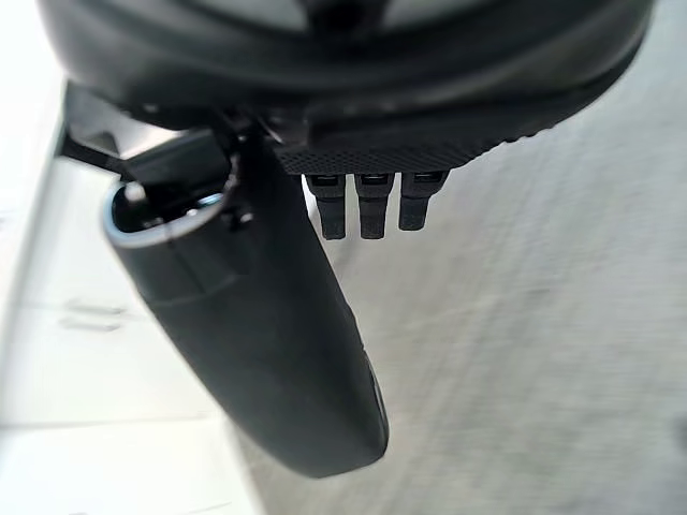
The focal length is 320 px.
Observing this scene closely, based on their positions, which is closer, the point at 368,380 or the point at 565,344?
the point at 368,380

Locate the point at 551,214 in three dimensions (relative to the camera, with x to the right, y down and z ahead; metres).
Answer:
(0.402, -0.094, 0.640)

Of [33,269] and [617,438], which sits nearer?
[617,438]

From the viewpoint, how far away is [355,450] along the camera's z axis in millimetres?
77

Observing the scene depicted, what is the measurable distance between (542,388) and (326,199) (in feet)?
2.00

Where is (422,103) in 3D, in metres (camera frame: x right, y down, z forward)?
(0.011, -0.024, 0.049)

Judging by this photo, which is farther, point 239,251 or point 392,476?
point 392,476

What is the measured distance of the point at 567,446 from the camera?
0.52 m

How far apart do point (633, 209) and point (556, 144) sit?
0.668 ft

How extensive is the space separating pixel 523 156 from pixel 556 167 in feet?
0.26

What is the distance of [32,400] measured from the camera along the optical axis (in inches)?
35.55

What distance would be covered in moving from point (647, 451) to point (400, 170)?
2.054 ft

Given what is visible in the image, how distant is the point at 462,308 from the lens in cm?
71.9

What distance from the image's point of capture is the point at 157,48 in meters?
0.04

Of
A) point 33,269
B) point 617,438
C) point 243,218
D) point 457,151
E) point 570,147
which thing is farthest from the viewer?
point 33,269

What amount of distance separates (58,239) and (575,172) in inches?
48.77

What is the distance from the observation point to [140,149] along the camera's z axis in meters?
0.05

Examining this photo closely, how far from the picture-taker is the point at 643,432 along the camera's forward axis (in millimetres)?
461

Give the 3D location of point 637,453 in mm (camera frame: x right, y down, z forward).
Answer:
(420, 279, 459)

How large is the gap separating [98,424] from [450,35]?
1374 millimetres

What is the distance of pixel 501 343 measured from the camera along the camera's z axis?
0.64 meters

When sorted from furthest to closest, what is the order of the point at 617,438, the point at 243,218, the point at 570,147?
the point at 570,147 > the point at 617,438 > the point at 243,218

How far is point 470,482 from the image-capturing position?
613 millimetres
